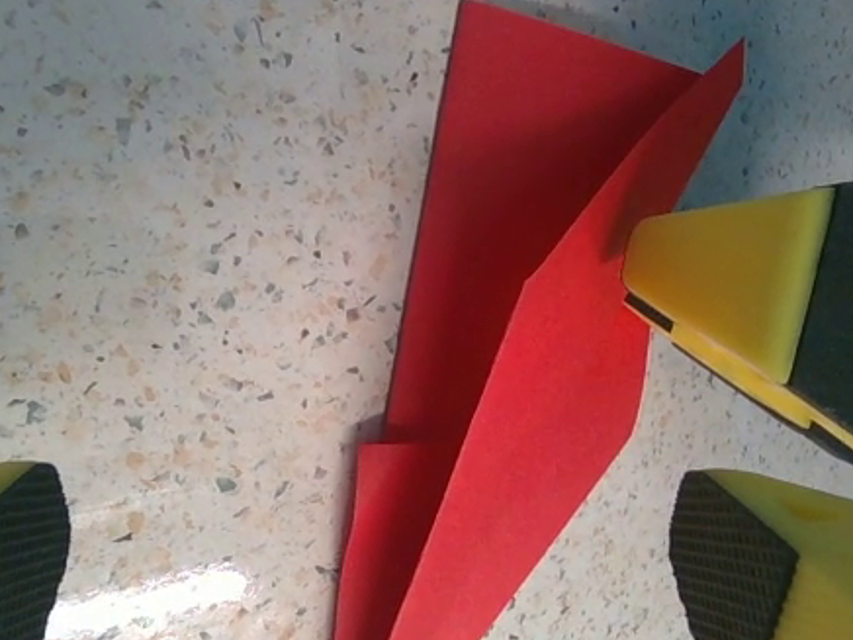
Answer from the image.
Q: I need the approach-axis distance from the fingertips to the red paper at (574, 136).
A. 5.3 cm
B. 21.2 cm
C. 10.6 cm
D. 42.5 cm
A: C
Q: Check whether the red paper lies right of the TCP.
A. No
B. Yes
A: B
